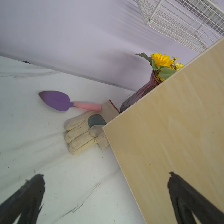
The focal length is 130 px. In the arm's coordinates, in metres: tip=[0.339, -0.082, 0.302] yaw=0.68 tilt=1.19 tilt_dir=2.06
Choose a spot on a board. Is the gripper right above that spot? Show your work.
Board: at (204, 136)
Spot straight below the gripper: (58, 206)
Offset right in the image ≈ 0.169 m
Offset up in the image ≈ 0.074 m
Image right, in the arm's axes = (cos(yaw), sin(yaw)) = (cos(0.68), sin(0.68)) = (0.778, 0.629)
Image up, in the arm's axes = (-sin(yaw), cos(yaw)) = (-0.629, 0.778)
Move = offset right · image right + offset up · image up = 0.169 · (0.778, 0.629) + 0.074 · (-0.629, 0.778) = (0.085, 0.164) m
New position = tip + move = (0.339, -0.082) + (0.085, 0.164) = (0.424, 0.082) m
Length of the move = √(0.085² + 0.164²) = 0.185 m
Lined up (within 0.02 m)? 0.185 ≥ 0.02, so no
